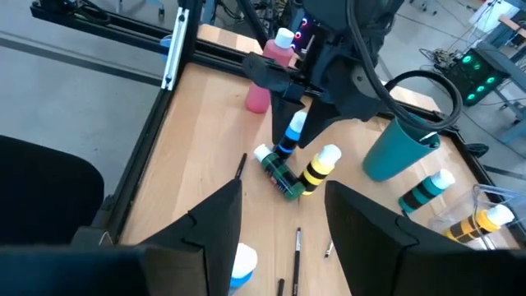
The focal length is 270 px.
**Does the green paint bottle at column 283, row 178 fit in 2cm of space side to side?**
no

**Looking at the picture, what's the actual width of the yellow white-capped bottle at column 320, row 167?**
I'd estimate 3.0cm.

**distance camera the yellow white-capped bottle at column 320, row 167**
I'd estimate 38.9cm.

